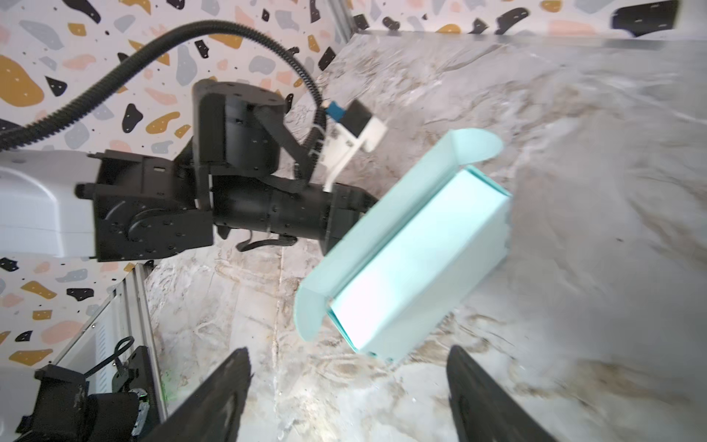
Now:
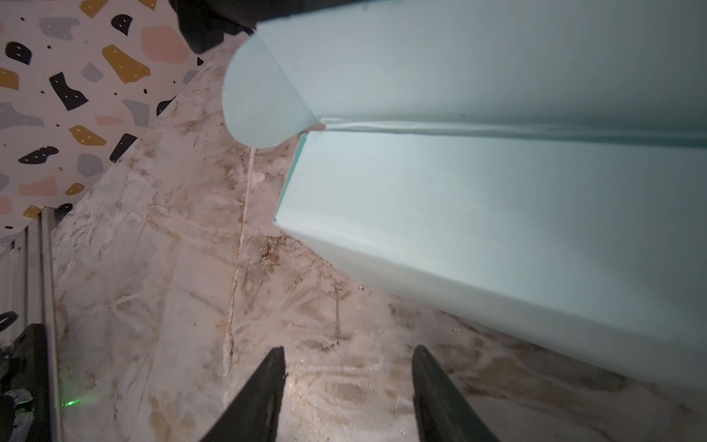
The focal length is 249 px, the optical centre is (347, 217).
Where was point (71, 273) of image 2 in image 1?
[163, 309]
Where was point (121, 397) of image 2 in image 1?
hidden
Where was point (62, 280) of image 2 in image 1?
[156, 315]
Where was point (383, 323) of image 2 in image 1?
hidden
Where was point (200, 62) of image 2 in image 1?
hidden
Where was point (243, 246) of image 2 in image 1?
[281, 285]
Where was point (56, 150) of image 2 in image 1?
hidden
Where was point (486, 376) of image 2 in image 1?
[420, 351]
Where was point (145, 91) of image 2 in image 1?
hidden
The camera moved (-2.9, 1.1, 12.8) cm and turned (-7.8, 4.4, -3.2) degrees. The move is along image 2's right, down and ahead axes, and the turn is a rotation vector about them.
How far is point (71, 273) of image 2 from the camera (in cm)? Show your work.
In image 1: (163, 309)
Lens distortion: small
With the camera's turn undone = (163, 309) rotated by (7.8, -4.4, 3.2) degrees = (135, 266)
Parallax in x = 135 − 71 = 64 px
Pixels from centre = 135 − 347 = -212 px
Depth = (focal length × move right − pixels from centre × move ahead) ÷ parallax = (249 × (-2.9) − (-212) × 12.8) ÷ 64 = (-722.1 − (-2713.6)) ÷ 64 = 1991.5 ÷ 64 = 31.1 cm
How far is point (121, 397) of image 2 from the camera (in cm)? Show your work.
In image 1: hidden, so can't triangulate
Estimated depth ≈ 21.7 cm
